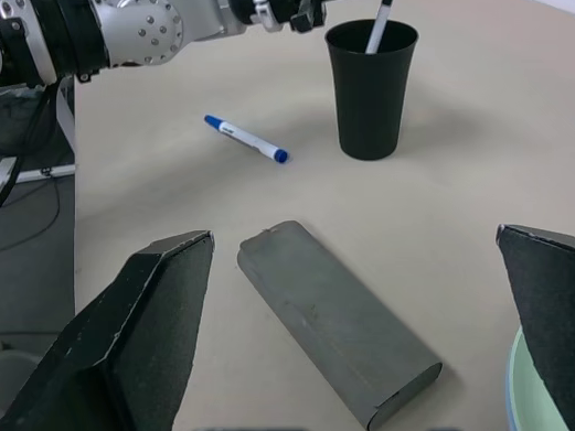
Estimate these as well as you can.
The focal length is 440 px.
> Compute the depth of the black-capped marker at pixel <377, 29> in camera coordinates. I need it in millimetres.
336 millimetres
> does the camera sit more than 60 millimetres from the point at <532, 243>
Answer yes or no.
Yes
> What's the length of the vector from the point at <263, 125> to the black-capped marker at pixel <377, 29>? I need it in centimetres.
16.5 centimetres
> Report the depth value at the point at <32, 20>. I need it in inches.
11.3 inches
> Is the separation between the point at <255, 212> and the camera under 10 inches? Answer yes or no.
No
